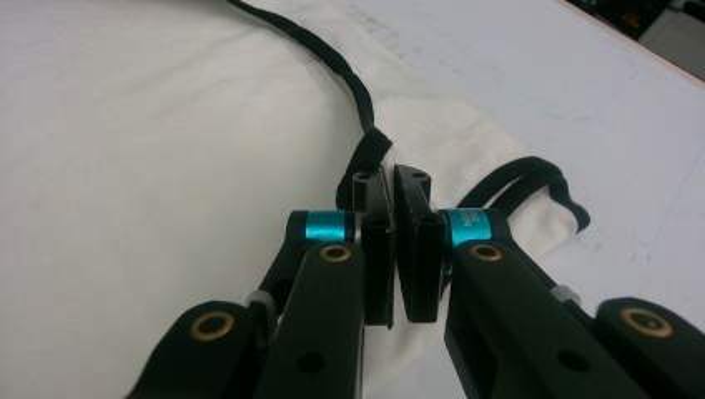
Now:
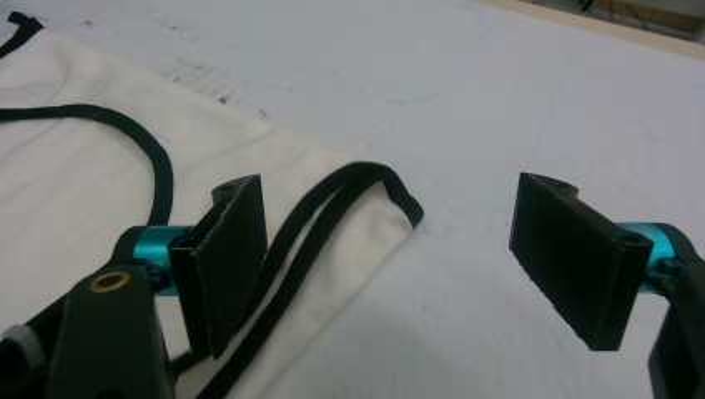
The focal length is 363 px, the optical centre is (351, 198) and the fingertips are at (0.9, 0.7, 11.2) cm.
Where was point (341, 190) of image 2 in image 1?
[522, 178]
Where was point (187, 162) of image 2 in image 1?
[381, 93]
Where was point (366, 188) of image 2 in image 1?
[544, 184]
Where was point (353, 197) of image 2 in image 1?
[534, 188]
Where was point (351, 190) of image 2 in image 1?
[531, 181]
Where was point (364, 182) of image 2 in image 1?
[544, 178]
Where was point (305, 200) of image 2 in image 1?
[491, 175]
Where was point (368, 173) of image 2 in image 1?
[545, 171]
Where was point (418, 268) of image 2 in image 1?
[575, 270]
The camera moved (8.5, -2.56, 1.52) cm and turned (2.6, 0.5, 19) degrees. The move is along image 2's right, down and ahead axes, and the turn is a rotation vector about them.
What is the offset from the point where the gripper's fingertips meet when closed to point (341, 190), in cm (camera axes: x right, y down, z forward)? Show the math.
Same point in image 1: (522, 178)
Lens distortion: small
Corrected for the turn = (522, 178) rotated by (-2.6, -0.5, -19) degrees = (504, 141)
Shift in x = 504 − 341 = 163 px
Pixels from centre = 504 − 351 = 153 px
Depth = (focal length × move right − pixels from centre × move ahead) ÷ shift = (363 × 8.5 − 153 × 1.52) ÷ 163 = (3085.5 − 232.56) ÷ 163 = 2852.94 ÷ 163 = 17.5 cm
Right of the camera = (x − centre x) × depth ÷ focal length = (341 − 351) × 17.5 ÷ 363 = -0.5 cm
Down from the camera = (y − centre y) × depth ÷ focal length = (190 − 198) × 17.5 ÷ 363 = -0.4 cm
Offset = (right, down, depth) − fingertips = (-0.5, -0.4, 17.5) − (0.9, 0.7, 11.2) = (-1.4, -1.1, 6.3) cm
Is that point where the fingertips would close? no
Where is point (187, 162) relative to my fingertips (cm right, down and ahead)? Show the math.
Same point in image 1: (381, 93)
Lens distortion: small
Corrected for the turn = (381, 93) rotated by (-2.6, -0.5, -19) degrees = (345, 107)
Shift in x = 345 − 187 = 158 px
Pixels from centre = 345 − 351 = -6 px
Depth = (focal length × move right − pixels from centre × move ahead) ÷ shift = (363 × 8.5 − (-6) × 1.52) ÷ 158 = (3085.5 − (-9.12)) ÷ 158 = 3094.62 ÷ 158 = 19.6 cm
Right of the camera ≈ -9.0 cm
Down from the camera ≈ -2.0 cm
Offset = (right, down, depth) − fingertips = (-9.0, -2.0, 19.6) − (0.9, 0.7, 11.2) = (-9.9, -2.7, 8.4) cm
Is that point where the fingertips would close? no
